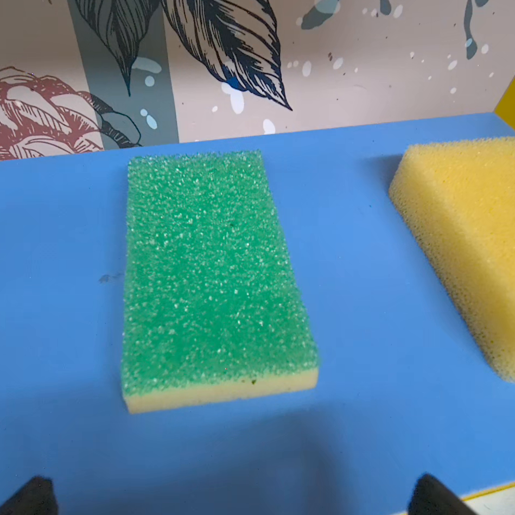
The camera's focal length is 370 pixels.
the wavy dark green sponge located at x=218, y=341 grip opening	6.5 centimeters
the wavy dark green sponge located at x=218, y=341 depth (from camera)	12.6 centimeters
